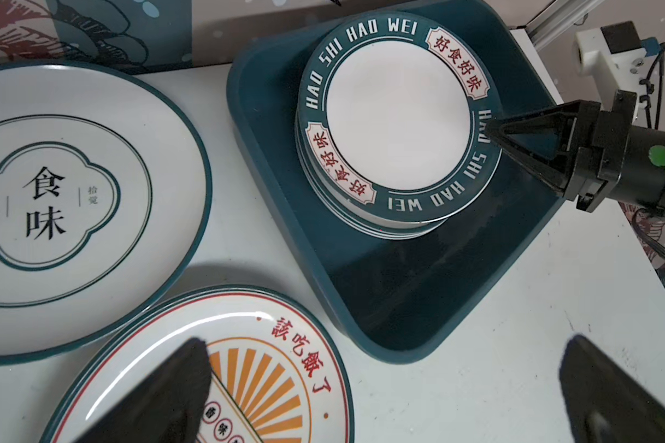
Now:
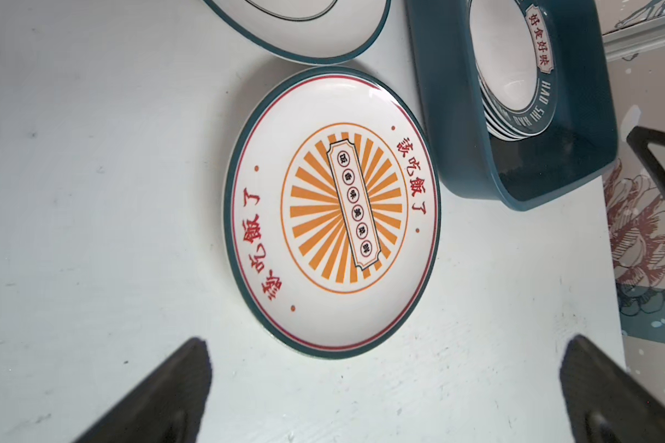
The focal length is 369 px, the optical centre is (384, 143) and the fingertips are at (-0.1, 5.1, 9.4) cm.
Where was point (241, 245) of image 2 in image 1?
out of view
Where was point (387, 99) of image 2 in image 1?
[231, 297]
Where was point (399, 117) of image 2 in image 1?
[258, 304]
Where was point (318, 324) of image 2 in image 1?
out of view
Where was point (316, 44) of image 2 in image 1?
[124, 295]
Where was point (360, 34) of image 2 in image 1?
[183, 241]
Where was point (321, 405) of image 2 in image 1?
out of view
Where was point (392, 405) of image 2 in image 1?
out of view
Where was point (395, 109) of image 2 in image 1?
[249, 299]
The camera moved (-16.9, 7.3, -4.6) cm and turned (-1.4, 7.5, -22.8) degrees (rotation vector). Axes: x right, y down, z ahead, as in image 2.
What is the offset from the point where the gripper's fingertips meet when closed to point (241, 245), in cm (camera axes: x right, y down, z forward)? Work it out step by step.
In image 1: out of view, so can't triangulate
Estimated depth ≈ 20.2 cm
Right of the camera ≈ -7.8 cm
Down from the camera ≈ 5.2 cm
Offset = (right, down, depth) - fingertips = (-7.8, 5.2, 20.2) - (-0.1, 5.1, 9.4) = (-7.7, 0.1, 10.8) cm
Between the fingers? no
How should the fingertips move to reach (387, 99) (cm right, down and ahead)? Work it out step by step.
In image 1: (231, 297)
Lens distortion: small
With the camera's turn undone = (231, 297) rotated by (1.4, -7.5, 22.8) degrees = (123, 212)
Shift in x = 123 - 387 = -264 px
Pixels from centre = 123 - 384 = -261 px
Depth = (focal length × move right - pixels from centre × move ahead) / shift = (369 × (-16.9) - (-261) × (-4.6)) / (-264) = (-6236.1 - 1200.6) / (-264) = -7436.7 / (-264) = 28.2 cm
Right of the camera ≈ 0.3 cm
Down from the camera ≈ -3.1 cm
Offset = (right, down, depth) - fingertips = (0.3, -3.1, 28.2) - (-0.1, 5.1, 9.4) = (0.4, -8.2, 18.8) cm
Between the fingers? no
